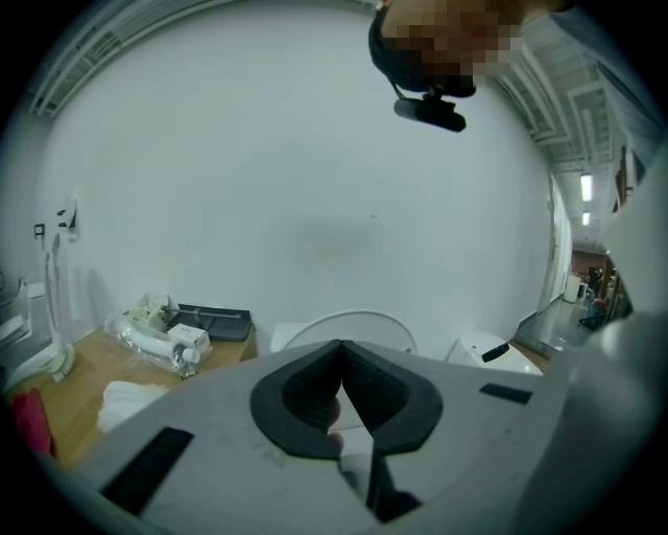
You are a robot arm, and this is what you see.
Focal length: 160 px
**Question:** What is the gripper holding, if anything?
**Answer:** The gripper doesn't appear to be holding anything.

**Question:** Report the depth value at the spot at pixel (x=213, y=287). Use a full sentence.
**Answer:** The spot at pixel (x=213, y=287) sits 44.0 centimeters from the camera.

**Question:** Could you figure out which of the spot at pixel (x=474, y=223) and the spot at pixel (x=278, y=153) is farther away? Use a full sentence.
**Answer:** Given the spot at pixel (x=474, y=223) and the spot at pixel (x=278, y=153), the farther one from the lens is the spot at pixel (x=474, y=223).

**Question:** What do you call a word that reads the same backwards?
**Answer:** A palindrome

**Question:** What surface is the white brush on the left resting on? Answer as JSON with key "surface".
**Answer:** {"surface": "light wooden tabletop"}

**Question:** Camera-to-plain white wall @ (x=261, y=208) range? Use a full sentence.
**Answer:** The plain white wall @ (x=261, y=208) has a depth from the camera of 43.1 centimeters.

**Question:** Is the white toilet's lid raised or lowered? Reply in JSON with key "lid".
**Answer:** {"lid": "raised"}

